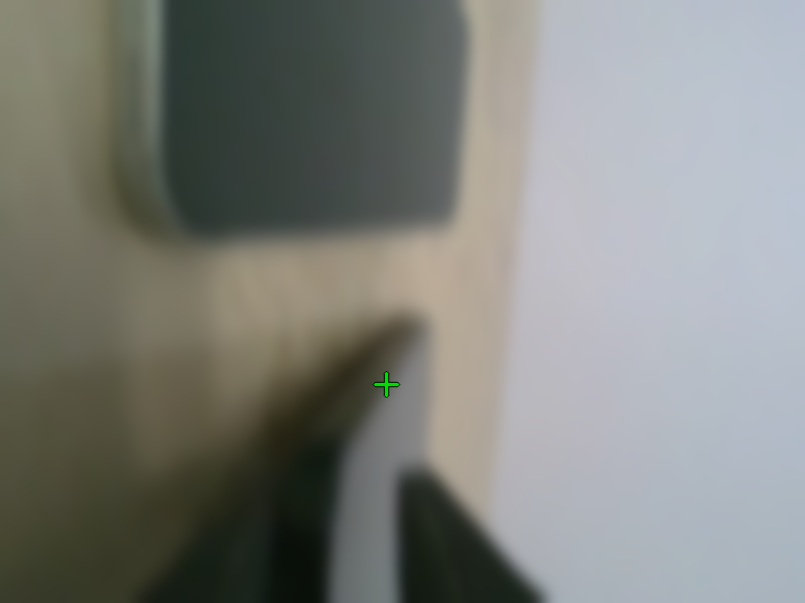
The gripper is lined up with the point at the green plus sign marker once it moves 0.4 inches right and 0.0 inches up.
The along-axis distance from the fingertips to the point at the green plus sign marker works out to 1.4 inches.
